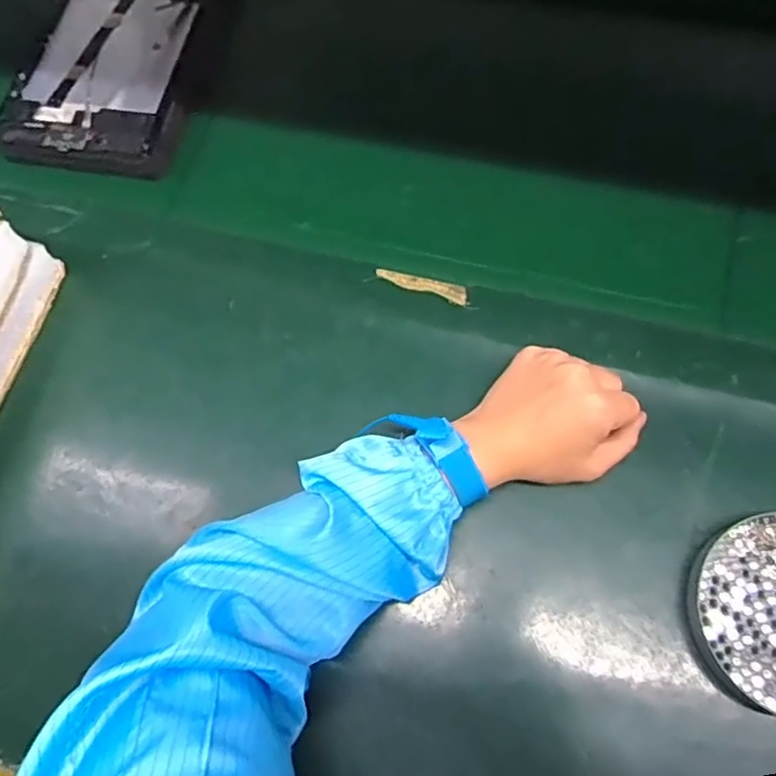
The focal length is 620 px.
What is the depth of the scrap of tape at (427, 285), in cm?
47.1
